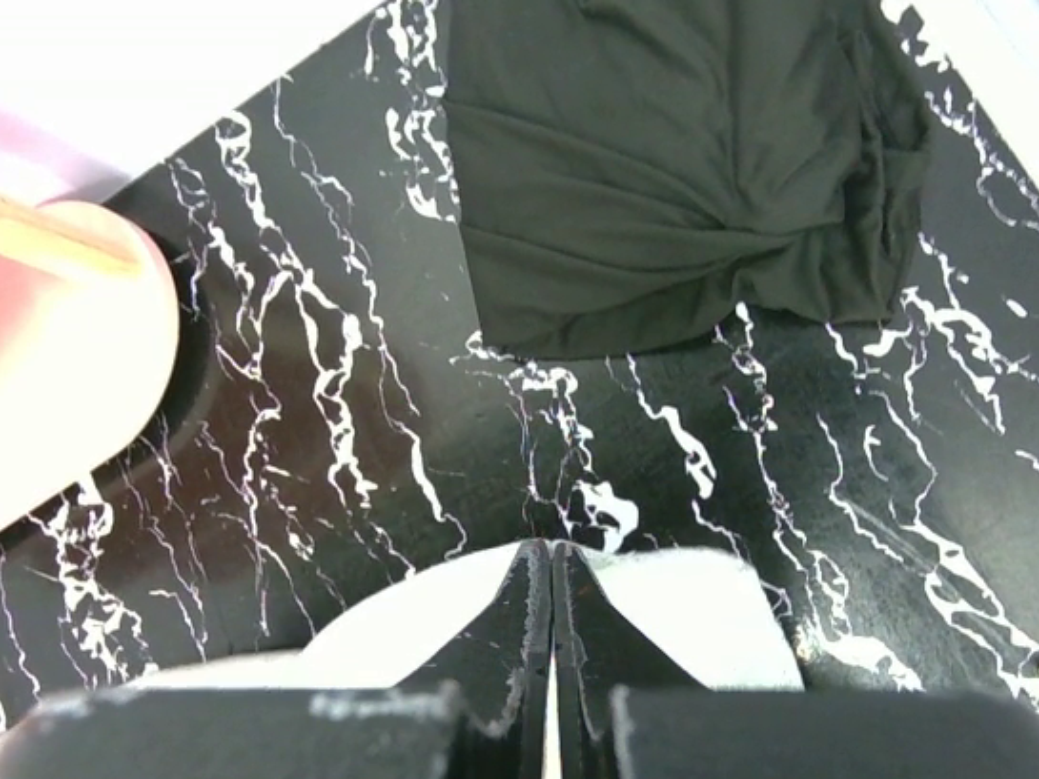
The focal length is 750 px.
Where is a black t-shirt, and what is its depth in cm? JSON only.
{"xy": [673, 160], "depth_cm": 35.4}
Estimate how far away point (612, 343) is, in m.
0.40
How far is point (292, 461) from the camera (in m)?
0.46
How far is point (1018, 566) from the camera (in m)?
0.34
